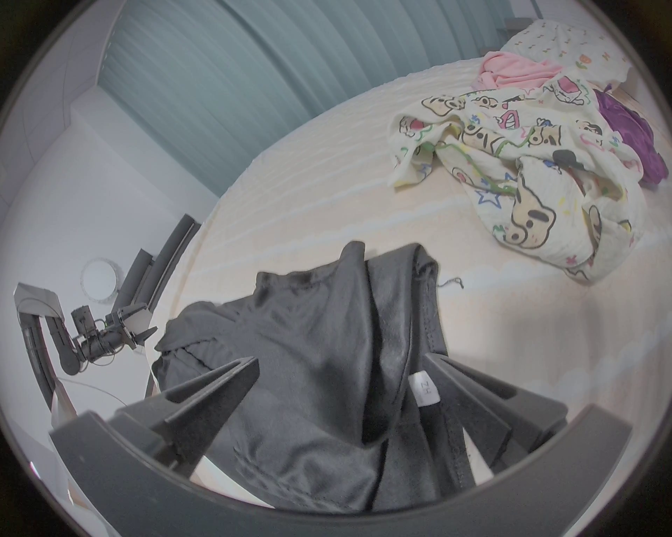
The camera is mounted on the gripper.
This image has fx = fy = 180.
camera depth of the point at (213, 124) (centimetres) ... 128.0
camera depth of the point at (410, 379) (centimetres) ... 9.4
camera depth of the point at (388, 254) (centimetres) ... 13.9
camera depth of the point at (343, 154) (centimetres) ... 32.6
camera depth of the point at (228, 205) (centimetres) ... 71.1
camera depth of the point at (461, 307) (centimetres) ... 10.4
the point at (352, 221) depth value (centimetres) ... 20.5
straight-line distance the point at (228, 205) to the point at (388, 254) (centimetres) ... 81.8
